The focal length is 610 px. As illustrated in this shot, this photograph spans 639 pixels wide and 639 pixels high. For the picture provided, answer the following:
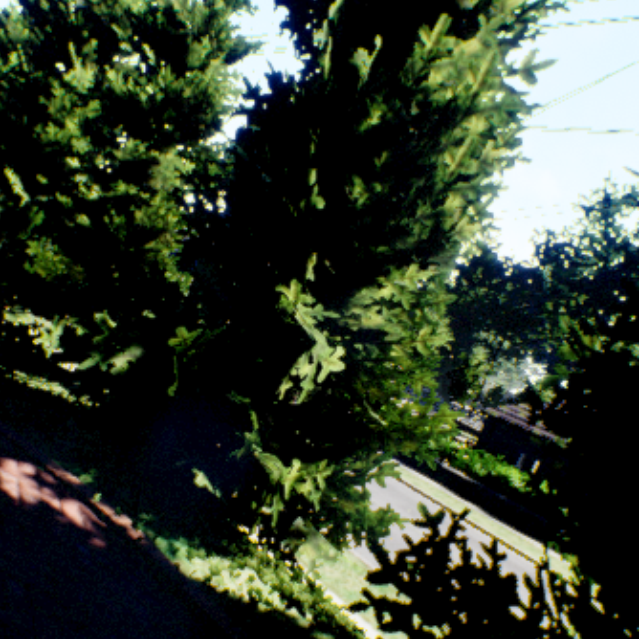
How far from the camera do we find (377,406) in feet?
24.9

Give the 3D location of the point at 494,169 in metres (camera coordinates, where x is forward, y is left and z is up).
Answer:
(7.15, -1.92, 1.60)

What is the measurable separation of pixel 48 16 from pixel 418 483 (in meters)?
18.5

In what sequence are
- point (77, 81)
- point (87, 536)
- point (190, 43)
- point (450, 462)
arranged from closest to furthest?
point (87, 536)
point (190, 43)
point (77, 81)
point (450, 462)

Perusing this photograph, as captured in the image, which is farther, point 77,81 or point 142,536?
point 77,81

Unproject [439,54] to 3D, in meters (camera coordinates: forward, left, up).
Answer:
(7.44, -1.33, 2.94)

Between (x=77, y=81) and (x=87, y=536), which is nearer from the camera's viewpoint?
(x=87, y=536)

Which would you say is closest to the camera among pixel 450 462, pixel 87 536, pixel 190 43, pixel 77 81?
pixel 87 536

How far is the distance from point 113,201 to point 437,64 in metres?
7.07

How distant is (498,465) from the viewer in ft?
79.4

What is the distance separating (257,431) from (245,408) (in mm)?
749

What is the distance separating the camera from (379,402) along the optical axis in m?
7.52

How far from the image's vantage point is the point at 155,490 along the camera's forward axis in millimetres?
6308

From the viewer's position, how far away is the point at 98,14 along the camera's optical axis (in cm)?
1530

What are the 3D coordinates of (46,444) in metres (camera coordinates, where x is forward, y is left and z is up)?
(6.73, 3.14, -1.47)

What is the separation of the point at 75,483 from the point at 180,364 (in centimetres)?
164

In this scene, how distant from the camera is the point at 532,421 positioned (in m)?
4.62

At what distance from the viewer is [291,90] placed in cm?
673

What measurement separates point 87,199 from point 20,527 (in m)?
7.71

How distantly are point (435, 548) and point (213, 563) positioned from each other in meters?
2.29

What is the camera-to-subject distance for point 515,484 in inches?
920

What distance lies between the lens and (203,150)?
495 inches
